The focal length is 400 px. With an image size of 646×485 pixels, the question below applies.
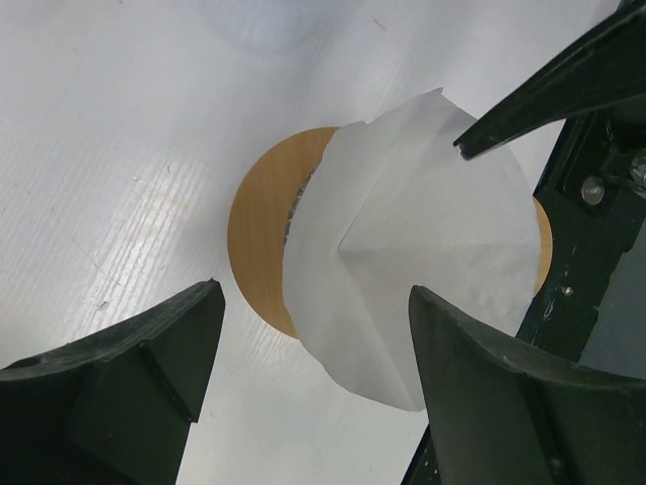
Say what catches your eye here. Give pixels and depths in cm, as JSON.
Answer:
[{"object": "coffee filter", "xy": [424, 263], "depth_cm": 14.2}]

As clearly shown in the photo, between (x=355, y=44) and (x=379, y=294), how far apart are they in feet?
0.840

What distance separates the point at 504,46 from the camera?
1.177 feet

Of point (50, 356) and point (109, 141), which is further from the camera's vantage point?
point (109, 141)

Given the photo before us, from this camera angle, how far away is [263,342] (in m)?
0.319

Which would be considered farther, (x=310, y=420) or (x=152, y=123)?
(x=310, y=420)

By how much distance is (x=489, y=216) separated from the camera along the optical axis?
0.481 ft

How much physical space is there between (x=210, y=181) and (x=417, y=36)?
8.35 inches

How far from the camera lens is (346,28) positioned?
1.033 ft

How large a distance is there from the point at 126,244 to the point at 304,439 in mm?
216

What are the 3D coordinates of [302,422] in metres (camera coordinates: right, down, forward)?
(-0.021, 0.151, 0.336)

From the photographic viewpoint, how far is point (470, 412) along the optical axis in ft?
0.275

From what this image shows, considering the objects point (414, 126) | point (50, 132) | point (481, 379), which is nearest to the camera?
point (481, 379)

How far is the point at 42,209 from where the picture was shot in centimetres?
26.6

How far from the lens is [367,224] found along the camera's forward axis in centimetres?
13.0

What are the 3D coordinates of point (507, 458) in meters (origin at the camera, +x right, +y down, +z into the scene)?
(0.032, 0.037, 0.069)

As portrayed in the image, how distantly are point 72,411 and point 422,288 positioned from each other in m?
0.104

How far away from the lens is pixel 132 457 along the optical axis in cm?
8.4
